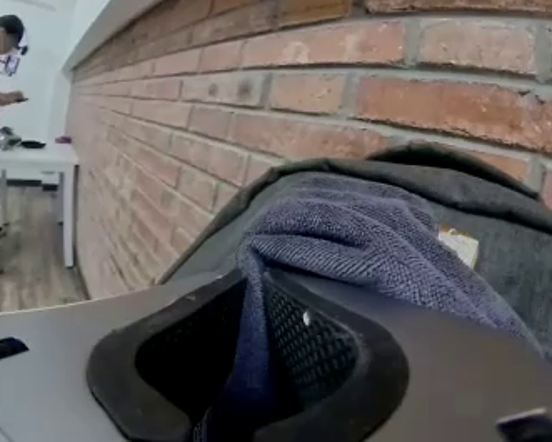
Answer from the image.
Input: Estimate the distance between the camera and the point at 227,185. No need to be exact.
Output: 0.37 meters
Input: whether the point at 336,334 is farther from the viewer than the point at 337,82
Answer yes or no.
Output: no
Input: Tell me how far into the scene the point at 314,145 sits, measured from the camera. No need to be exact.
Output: 0.27 meters
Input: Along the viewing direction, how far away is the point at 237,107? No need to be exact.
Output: 0.34 meters
